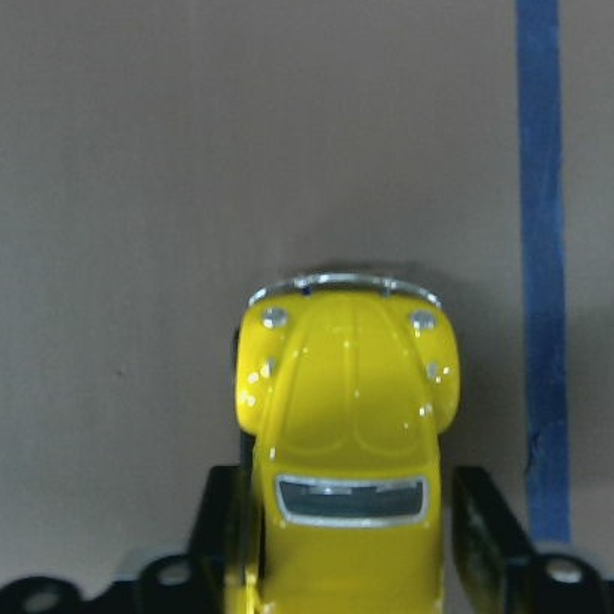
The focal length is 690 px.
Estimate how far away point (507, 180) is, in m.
0.168
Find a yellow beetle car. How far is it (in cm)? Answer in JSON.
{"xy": [345, 359], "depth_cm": 14.2}
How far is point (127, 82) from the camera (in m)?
0.163
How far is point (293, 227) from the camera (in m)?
0.167
